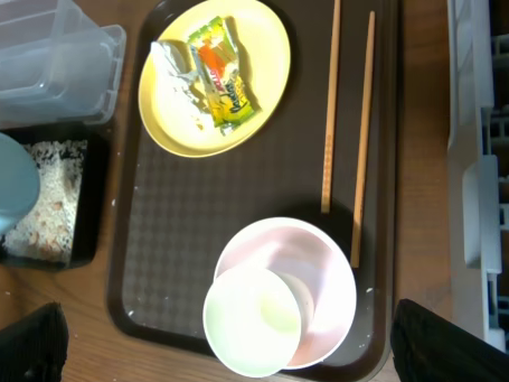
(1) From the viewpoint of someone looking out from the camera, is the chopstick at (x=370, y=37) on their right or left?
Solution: Right.
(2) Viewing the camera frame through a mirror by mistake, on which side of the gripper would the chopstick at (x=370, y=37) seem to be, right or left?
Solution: Left.
